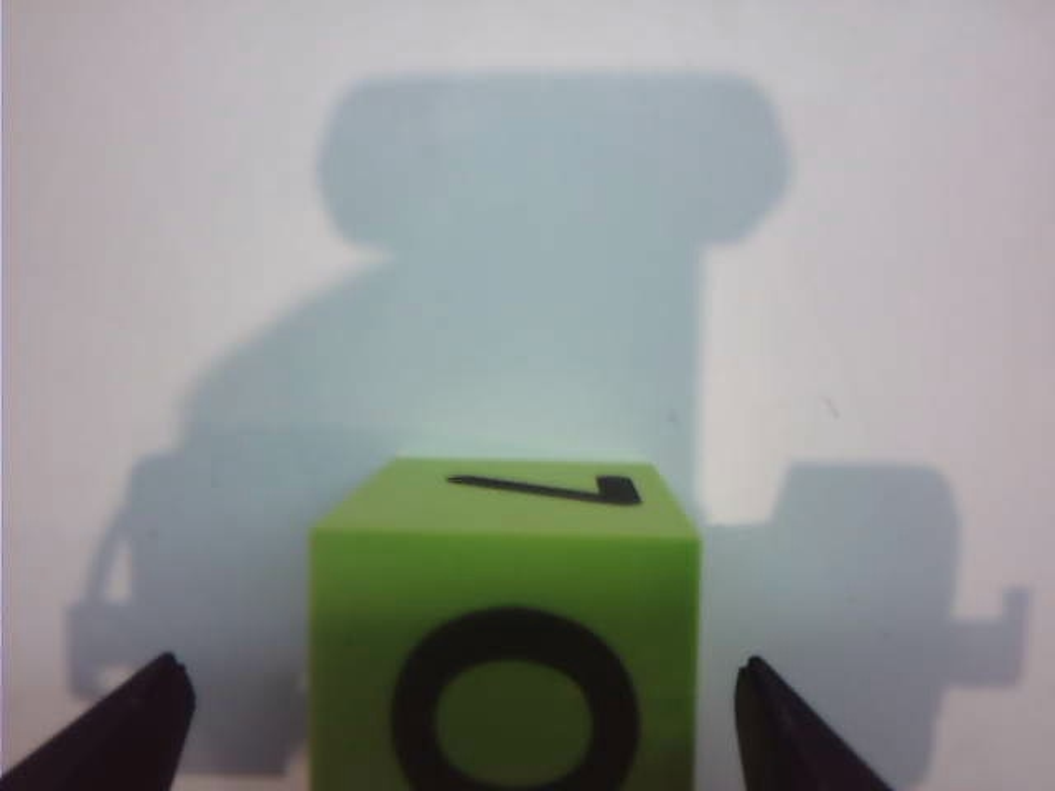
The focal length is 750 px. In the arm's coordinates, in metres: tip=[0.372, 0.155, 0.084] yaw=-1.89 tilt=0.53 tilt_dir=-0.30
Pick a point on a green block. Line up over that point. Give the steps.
Green block: pixel (503, 645)
Spot straight below the gripper: (466, 684)
Offset right in the picture: about 0.004 m
Offset up in the picture: about 0.006 m
Picture right, in the arm's axes = (cos(yaw), sin(yaw)) = (cos(-1.89), sin(-1.89)) = (-0.314, -0.949)
Picture up, in the arm's axes = (-sin(yaw), cos(yaw)) = (0.949, -0.314)
Move = offset right * picture right + offset up * picture up = 0.004 * (-0.314, -0.949) + 0.006 * (0.949, -0.314) = (0.004, -0.006) m
New position = tip + move = (0.372, 0.155) + (0.004, -0.006) = (0.376, 0.149) m
Distance to move = sqrt(0.004^2 + (-0.006)^2) = 0.007 m
Lined up already (within 0.02 m)? 0.007 < 0.02, so yes
